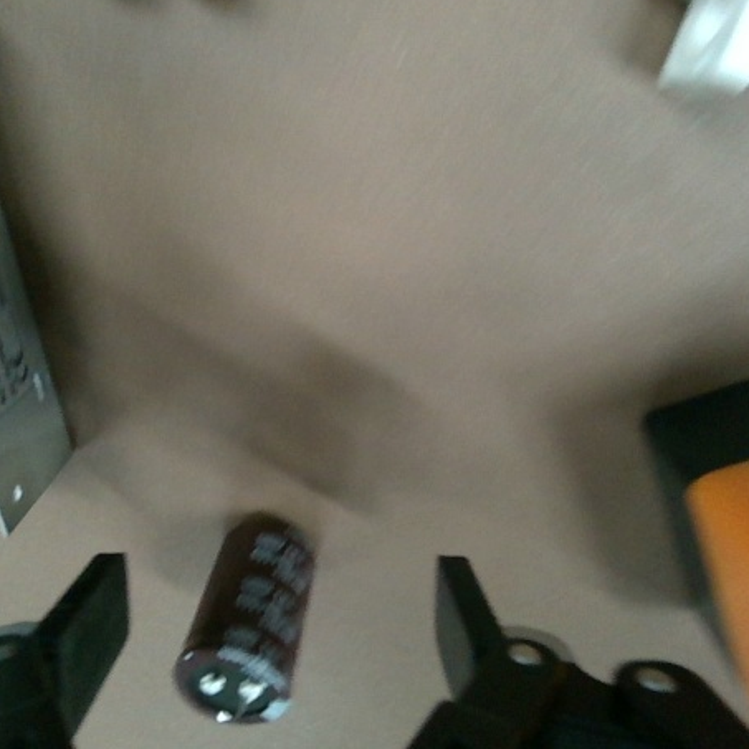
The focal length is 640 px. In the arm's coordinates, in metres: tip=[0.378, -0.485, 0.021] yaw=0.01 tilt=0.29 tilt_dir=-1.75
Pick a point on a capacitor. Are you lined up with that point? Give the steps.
Capacitor: pixel (237, 662)
Spot straight below the gripper: (280, 601)
Error right in the image ≈ -0.006 m
Error up in the image ≈ 0.007 m (measured in the arm's xy plane; from this camera angle, the point appears below the landing spot)
Image right, in the arm's axes = (cos(yaw), sin(yaw)) = (cos(0.01), sin(0.01)) = (1.000, 0.010)
Image up, in the arm's axes = (-sin(yaw), cos(yaw)) = (-0.010, 1.000)
Move = error right × image right + error up × image up = -0.006 × (1.000, 0.010) + 0.007 × (-0.010, 1.000) = (-0.006, 0.007) m
Goal = tip + move = (0.378, -0.485) + (-0.006, 0.007) = (0.372, -0.478) m
Distance to move = √((-0.006)² + 0.007²) = 0.009 m
Lined up (within 0.02 m)? 0.009 < 0.02, so yes
